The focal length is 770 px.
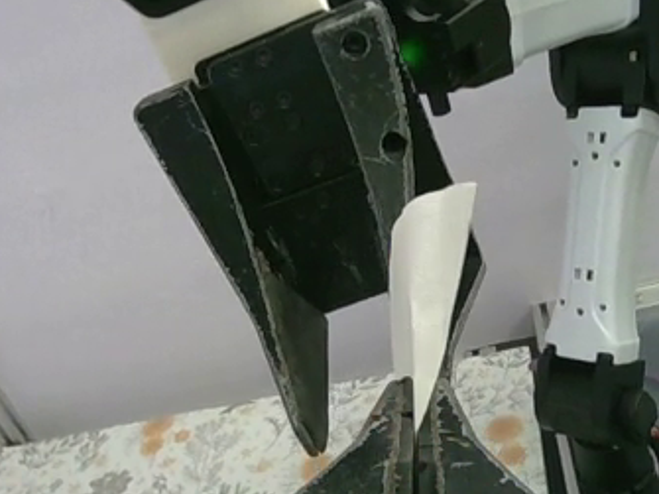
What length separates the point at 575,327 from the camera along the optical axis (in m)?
0.572

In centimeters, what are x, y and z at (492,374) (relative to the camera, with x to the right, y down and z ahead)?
(18.3, 14.3, 84.3)

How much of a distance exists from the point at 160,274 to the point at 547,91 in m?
0.501

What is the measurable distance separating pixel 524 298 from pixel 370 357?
204 millimetres

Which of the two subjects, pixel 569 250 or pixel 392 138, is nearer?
pixel 392 138

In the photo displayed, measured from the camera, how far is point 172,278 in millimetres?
961

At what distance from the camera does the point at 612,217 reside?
54.8 centimetres

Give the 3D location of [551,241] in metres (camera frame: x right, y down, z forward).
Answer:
(0.261, -0.007, 0.882)

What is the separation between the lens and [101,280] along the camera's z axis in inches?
38.39

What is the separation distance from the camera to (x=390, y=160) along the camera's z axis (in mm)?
240

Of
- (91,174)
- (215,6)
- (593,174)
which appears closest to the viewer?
(215,6)

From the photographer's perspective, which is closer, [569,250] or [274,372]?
[274,372]

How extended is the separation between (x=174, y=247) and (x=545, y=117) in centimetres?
45.4

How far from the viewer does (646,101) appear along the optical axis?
52.7 cm

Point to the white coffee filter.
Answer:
[431,288]

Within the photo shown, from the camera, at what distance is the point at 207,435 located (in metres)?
0.925

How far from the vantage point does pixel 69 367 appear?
104.3 centimetres

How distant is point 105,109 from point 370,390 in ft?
1.398
